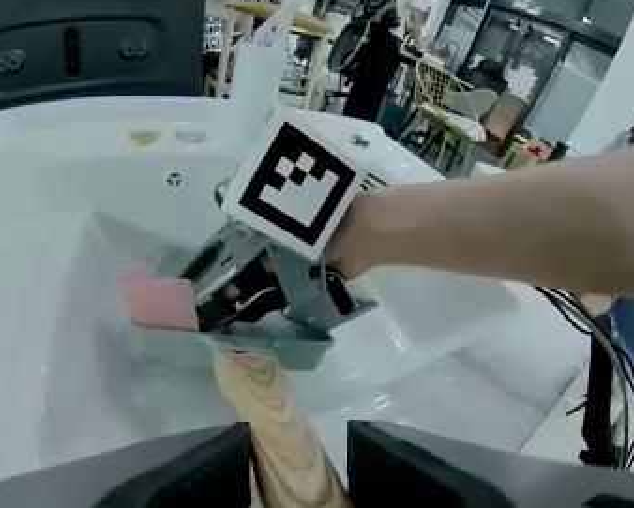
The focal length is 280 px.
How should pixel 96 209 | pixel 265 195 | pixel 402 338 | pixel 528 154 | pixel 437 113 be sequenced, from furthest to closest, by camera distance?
1. pixel 528 154
2. pixel 437 113
3. pixel 402 338
4. pixel 96 209
5. pixel 265 195

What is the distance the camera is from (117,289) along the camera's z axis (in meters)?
0.256

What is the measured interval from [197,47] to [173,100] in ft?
0.976

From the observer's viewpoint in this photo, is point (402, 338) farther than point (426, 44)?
No

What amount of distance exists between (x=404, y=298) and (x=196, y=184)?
30.2 cm

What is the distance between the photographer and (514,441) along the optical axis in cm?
23.5

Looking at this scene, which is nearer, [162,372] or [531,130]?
[162,372]

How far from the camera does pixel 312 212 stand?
0.536ft

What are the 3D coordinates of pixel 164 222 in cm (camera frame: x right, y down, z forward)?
(-18.2, -4.1, 31.4)

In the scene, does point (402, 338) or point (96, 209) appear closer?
point (96, 209)

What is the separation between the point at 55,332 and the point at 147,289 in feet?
0.236

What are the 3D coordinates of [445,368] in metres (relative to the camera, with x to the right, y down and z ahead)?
(0.158, 0.135, 0.311)

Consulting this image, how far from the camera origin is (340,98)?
3.053 metres

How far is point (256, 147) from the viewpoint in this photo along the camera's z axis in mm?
145

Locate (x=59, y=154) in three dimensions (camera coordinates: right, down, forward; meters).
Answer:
(-0.266, -0.113, 0.226)

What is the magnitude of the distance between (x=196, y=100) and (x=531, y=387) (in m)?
0.557

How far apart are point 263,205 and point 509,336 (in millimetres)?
333

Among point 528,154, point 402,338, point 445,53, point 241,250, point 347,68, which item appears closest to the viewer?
point 241,250

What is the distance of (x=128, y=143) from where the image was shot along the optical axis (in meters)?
0.270

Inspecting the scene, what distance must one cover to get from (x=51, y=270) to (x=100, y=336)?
0.069m

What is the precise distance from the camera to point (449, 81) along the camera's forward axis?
1.879 meters

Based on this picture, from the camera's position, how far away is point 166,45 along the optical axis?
0.455 m

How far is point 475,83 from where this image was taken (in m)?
2.649
